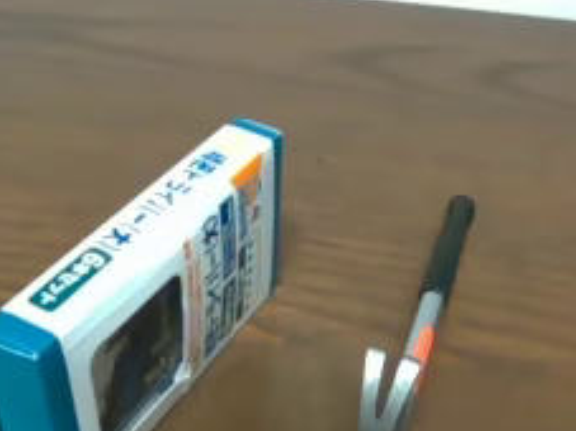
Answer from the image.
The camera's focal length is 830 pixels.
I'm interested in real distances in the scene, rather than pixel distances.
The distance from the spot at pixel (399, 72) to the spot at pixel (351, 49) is four centimetres.
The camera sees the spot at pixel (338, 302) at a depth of thirty-five centimetres.
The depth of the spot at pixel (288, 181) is forty-two centimetres.
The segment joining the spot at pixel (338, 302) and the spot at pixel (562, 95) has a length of twenty-four centimetres.
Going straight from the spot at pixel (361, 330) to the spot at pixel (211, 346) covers six centimetres.
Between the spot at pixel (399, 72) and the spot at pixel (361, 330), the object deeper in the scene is the spot at pixel (399, 72).
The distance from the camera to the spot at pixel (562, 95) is fifty centimetres.
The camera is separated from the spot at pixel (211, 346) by thirty-one centimetres.
